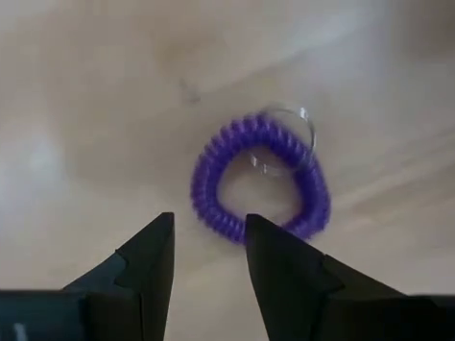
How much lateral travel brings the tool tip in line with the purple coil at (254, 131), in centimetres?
Right by 1.3 centimetres
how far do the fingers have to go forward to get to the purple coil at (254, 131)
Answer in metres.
Around 0.012 metres
